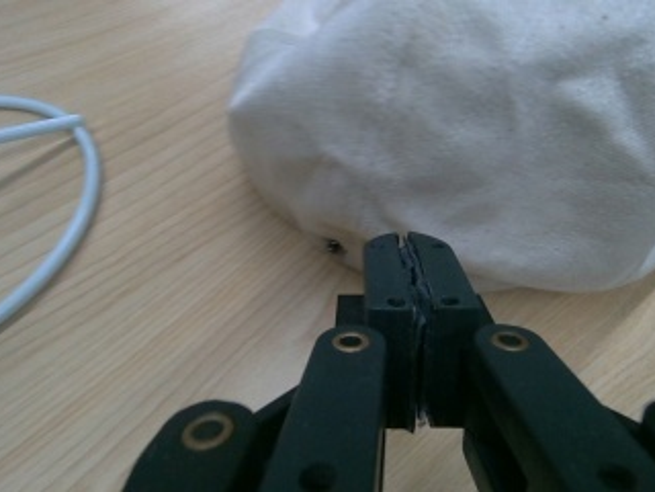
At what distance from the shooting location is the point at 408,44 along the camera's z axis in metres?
0.114

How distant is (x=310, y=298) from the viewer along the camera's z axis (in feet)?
0.509

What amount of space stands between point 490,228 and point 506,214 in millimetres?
13

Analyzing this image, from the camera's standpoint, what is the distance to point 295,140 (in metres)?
0.126

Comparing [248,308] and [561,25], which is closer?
[561,25]

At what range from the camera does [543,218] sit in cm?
12.9

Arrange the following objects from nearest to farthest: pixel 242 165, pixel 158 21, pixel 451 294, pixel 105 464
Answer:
1. pixel 451 294
2. pixel 105 464
3. pixel 242 165
4. pixel 158 21

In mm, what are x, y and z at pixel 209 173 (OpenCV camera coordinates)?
(-49, -30, 189)

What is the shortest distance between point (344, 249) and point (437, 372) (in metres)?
0.081

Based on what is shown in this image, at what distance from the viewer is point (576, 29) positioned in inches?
4.38

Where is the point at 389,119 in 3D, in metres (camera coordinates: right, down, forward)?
(0.017, -0.035, 0.121)

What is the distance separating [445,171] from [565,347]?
2.80 inches

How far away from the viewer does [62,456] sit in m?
0.136

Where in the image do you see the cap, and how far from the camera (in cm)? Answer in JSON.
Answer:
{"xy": [496, 134], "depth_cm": 11.9}

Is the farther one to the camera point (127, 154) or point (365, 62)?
point (127, 154)

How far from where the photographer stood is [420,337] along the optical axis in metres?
0.081

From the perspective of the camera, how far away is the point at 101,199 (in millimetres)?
186

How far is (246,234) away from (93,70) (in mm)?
134
